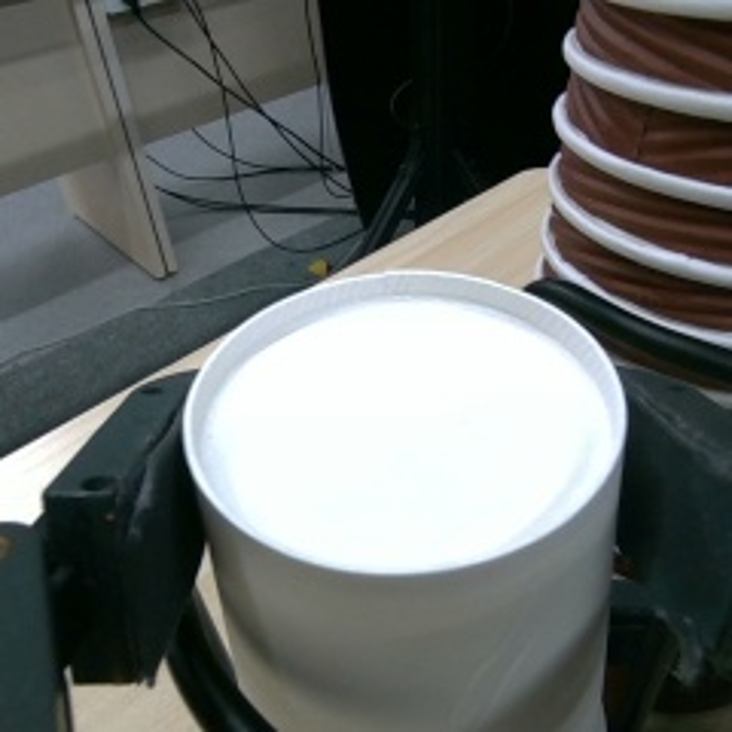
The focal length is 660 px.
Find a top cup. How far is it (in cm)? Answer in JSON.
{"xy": [407, 459], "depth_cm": 8.2}
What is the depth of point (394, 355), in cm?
9.6
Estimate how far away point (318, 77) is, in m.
1.625
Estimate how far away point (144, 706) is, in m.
0.211
